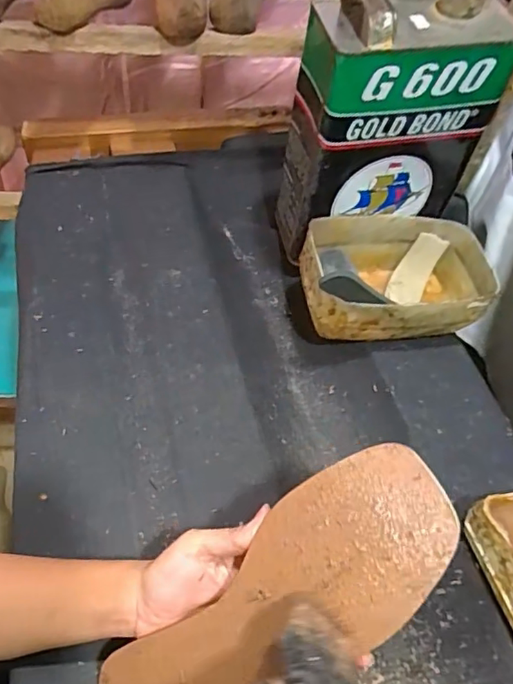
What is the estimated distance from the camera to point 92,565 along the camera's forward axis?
347 millimetres

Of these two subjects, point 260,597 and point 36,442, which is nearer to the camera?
point 260,597

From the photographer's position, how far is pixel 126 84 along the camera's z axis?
108.0cm

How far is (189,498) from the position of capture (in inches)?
17.84

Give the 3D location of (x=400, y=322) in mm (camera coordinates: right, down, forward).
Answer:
(136, -15, 557)

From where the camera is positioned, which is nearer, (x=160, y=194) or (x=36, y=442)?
(x=36, y=442)

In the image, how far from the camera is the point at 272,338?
62.7 centimetres

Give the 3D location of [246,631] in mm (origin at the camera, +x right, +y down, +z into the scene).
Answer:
(-6, 166, 297)

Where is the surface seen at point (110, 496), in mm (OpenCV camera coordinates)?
(-126, 133, 440)

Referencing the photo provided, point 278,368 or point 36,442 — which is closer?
point 36,442

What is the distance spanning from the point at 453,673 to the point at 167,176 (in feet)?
2.03

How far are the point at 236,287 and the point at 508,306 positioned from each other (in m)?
0.44

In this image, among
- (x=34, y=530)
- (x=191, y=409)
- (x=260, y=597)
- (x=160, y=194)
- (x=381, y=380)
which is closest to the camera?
(x=260, y=597)

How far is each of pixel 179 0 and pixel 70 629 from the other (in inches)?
23.22

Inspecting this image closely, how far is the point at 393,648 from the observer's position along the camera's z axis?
0.42 m

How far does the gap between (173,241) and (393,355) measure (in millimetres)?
285

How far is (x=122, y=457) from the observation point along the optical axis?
0.47 metres

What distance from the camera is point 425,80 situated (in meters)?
0.50

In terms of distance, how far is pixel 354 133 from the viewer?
1.735 feet

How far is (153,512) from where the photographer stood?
441 mm

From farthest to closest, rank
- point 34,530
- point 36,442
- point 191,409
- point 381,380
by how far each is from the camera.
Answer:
1. point 381,380
2. point 191,409
3. point 36,442
4. point 34,530

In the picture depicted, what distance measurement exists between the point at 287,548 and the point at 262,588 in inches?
1.09

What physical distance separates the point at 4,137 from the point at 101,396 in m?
0.46
